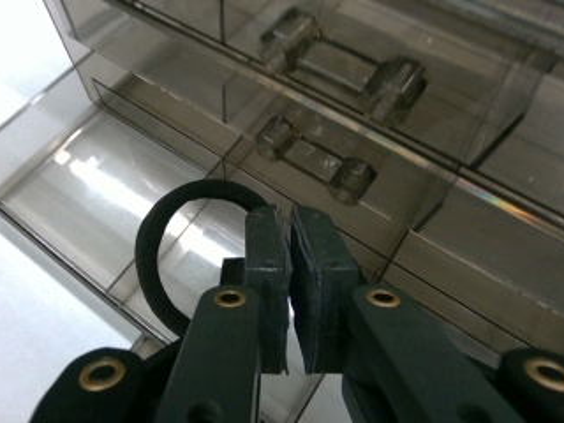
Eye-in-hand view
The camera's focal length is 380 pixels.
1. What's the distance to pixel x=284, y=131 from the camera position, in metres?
0.111m
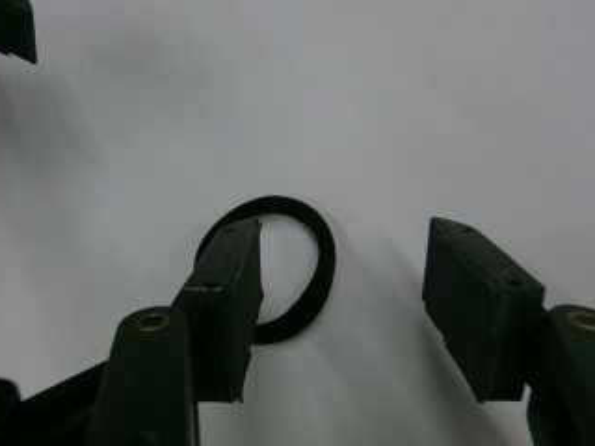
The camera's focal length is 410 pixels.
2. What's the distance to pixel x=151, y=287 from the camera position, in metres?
0.131m
